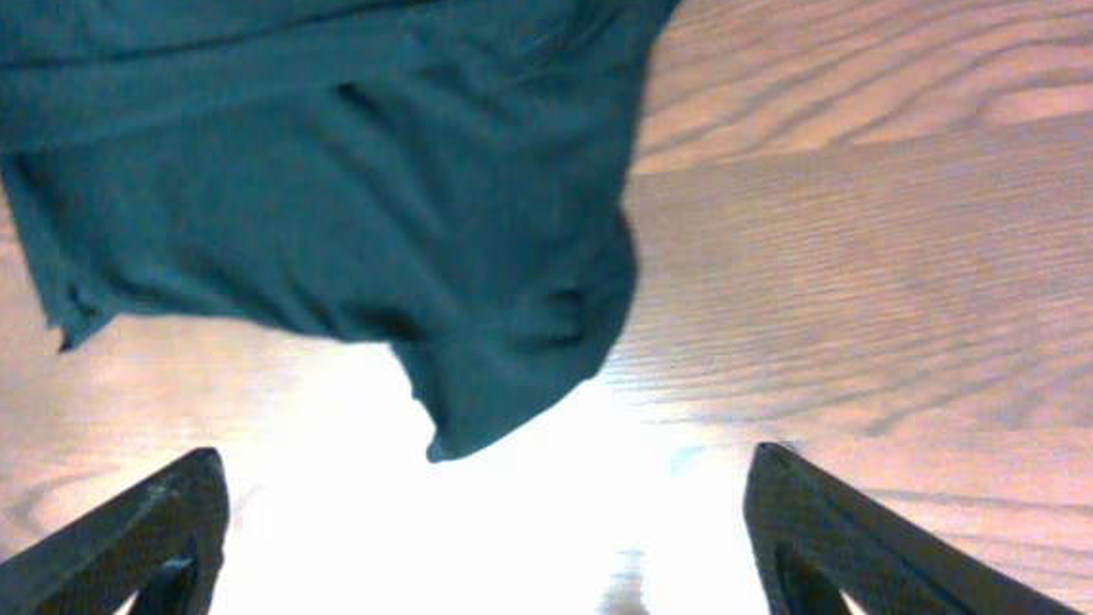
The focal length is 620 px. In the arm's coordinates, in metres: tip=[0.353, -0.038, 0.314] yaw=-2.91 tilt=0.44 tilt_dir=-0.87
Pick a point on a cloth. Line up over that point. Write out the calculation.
Cloth: pixel (302, 119)
Spot straight below the gripper: (585, 302)
Offset right in the picture ≈ -0.203 m
Offset up in the picture ≈ 0.127 m
Picture right, in the arm's axes = (cos(yaw), sin(yaw)) = (cos(-2.91), sin(-2.91)) = (-0.973, -0.230)
Picture up, in the arm's axes = (-sin(yaw), cos(yaw)) = (0.230, -0.973)
Move = offset right · picture right + offset up · picture up = -0.203 · (-0.973, -0.230) + 0.127 · (0.230, -0.973) = (0.227, -0.077) m
New position = tip + move = (0.353, -0.038) + (0.227, -0.077) = (0.580, -0.115) m
Length of the move = √(0.227² + (-0.077)²) = 0.240 m
Lined up already (within 0.02 m)? 0.240 ≥ 0.02, so no
